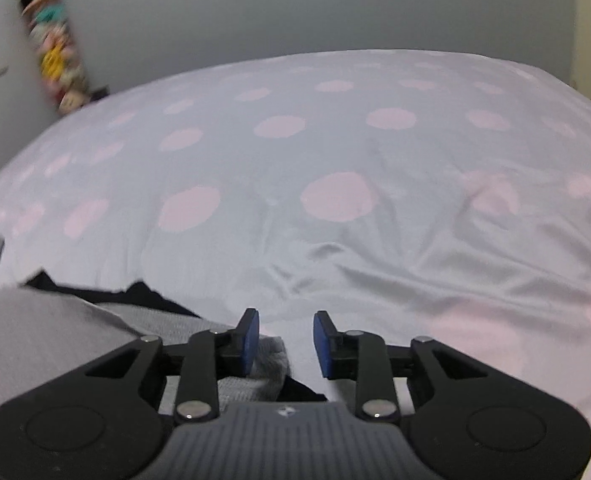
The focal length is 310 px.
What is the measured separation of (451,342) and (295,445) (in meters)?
0.149

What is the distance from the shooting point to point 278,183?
295 mm

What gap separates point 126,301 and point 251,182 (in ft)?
0.526

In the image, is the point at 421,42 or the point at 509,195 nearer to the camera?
the point at 509,195

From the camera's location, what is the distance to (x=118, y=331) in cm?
17.3

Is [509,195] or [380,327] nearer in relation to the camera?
[380,327]

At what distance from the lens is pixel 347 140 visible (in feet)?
1.123

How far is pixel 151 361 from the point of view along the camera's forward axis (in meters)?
0.074

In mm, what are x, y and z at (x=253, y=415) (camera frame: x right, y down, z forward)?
(-8, 34, 55)

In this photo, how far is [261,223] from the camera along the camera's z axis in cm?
25.7

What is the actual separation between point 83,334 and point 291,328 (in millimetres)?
147

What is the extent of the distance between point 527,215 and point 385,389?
0.244m

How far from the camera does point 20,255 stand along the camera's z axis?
281mm

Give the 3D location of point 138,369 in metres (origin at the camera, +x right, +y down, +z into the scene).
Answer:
(-0.039, 0.033, 0.069)

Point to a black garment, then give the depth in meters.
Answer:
[84, 294], 0.220 meters

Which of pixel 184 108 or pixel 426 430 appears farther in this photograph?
pixel 184 108

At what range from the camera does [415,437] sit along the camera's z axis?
0.047m

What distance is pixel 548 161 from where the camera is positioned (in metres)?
0.275
